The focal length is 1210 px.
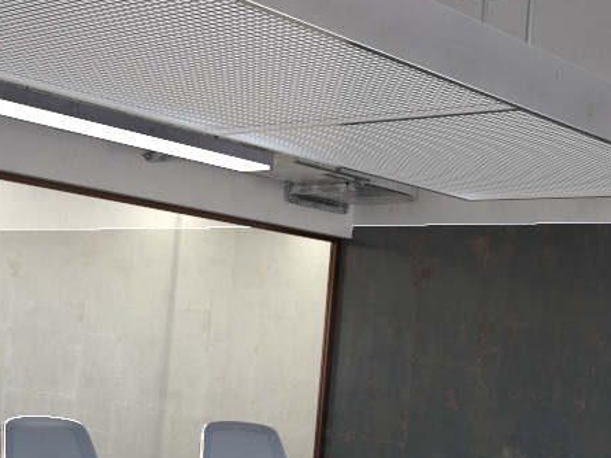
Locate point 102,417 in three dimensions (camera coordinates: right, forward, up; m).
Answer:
(-1.33, 7.94, -1.24)

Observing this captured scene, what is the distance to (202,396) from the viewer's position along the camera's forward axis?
8590 millimetres

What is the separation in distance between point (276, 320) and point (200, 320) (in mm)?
763

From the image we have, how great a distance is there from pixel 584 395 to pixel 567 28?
105 inches

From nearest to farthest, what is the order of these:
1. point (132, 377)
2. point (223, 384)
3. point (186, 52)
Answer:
1. point (186, 52)
2. point (132, 377)
3. point (223, 384)

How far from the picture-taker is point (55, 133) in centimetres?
756

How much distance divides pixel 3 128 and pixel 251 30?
444 centimetres

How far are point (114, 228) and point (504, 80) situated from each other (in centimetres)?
482

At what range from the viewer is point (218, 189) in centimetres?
856

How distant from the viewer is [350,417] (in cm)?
936

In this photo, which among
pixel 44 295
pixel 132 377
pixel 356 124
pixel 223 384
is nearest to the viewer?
pixel 356 124

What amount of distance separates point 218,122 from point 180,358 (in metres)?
4.20

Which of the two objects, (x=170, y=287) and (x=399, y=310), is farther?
(x=399, y=310)

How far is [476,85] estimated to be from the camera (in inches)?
138

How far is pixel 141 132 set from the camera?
229 inches

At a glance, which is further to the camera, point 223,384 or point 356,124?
point 223,384

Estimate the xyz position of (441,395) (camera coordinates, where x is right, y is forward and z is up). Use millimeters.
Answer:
(997, 8814, -1218)

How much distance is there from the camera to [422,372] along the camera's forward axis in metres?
8.96

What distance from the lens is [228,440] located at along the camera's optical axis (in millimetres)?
5422

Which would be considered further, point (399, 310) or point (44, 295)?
point (399, 310)

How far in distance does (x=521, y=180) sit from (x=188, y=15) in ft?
8.08

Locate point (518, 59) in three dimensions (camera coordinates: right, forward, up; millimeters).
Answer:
(639, 3663, 506)

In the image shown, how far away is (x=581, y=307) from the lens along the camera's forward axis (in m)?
8.13
